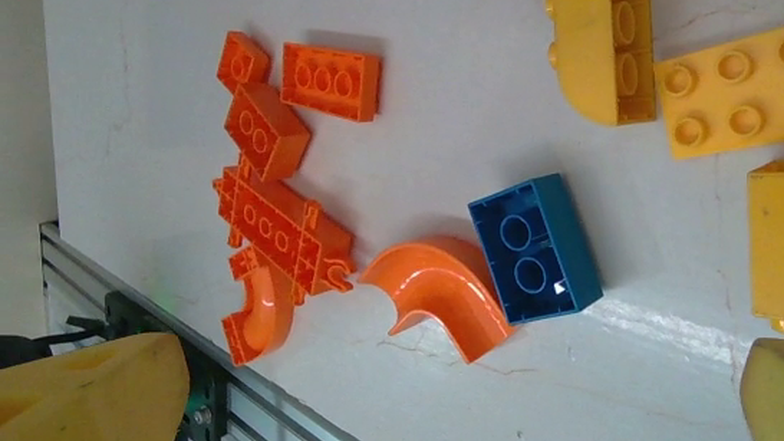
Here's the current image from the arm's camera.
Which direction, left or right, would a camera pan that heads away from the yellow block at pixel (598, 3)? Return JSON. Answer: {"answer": "left"}
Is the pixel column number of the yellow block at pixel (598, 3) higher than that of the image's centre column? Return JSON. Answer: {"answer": "yes"}
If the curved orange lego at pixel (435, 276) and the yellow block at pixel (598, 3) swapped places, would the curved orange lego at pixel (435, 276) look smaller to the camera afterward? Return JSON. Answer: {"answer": "no"}
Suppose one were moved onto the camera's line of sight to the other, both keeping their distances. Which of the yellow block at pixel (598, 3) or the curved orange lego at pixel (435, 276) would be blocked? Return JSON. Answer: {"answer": "the curved orange lego"}
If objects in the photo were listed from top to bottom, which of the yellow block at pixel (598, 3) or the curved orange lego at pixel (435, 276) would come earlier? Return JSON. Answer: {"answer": "the yellow block"}
